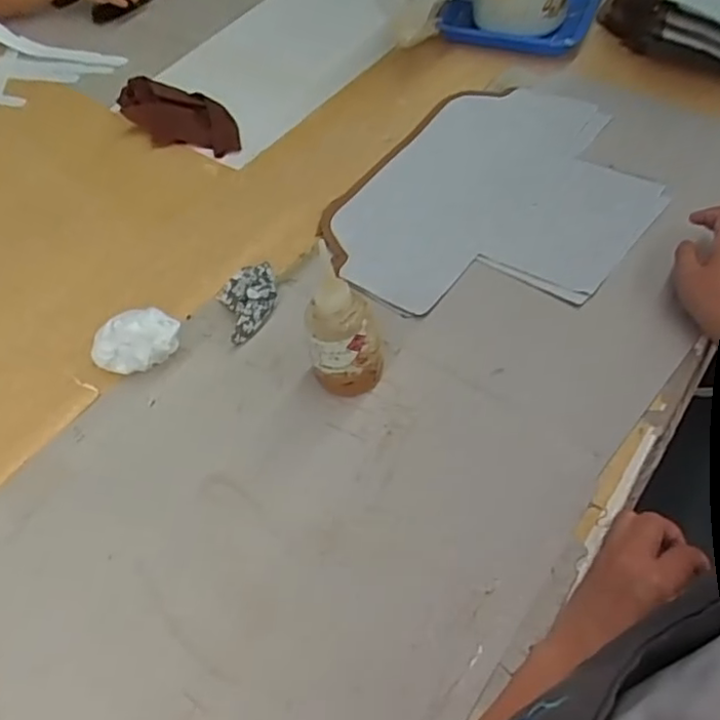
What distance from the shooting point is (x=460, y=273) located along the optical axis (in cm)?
66.0

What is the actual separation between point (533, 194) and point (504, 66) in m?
0.245

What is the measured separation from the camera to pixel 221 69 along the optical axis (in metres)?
0.909

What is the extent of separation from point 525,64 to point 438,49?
0.391ft

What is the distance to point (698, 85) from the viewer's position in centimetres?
76.7

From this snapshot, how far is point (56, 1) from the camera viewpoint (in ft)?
3.355

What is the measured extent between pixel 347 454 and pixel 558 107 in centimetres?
52.7

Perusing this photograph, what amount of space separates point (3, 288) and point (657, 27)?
2.756 ft

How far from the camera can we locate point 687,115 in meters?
0.738

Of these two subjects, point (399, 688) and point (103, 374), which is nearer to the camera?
point (399, 688)

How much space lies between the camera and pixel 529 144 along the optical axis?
755mm

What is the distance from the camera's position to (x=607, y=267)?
2.090 ft

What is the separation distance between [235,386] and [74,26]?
0.774 m

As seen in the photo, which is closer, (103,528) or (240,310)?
(103,528)

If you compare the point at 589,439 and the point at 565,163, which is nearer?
the point at 589,439

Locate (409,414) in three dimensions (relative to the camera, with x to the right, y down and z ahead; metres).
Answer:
(0.044, 0.049, 0.569)

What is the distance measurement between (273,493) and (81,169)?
1.778ft

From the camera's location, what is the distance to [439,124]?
0.789 m

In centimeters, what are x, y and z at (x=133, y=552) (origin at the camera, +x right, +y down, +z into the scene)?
(-18.7, 15.9, 52.7)

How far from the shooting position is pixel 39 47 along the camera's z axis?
993 mm

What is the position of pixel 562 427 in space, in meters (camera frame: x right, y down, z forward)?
(0.175, 0.058, 0.549)

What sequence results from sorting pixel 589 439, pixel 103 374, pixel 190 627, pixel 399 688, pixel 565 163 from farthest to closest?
pixel 565 163 > pixel 103 374 > pixel 589 439 > pixel 190 627 > pixel 399 688

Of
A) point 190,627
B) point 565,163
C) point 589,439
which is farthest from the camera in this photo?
point 565,163
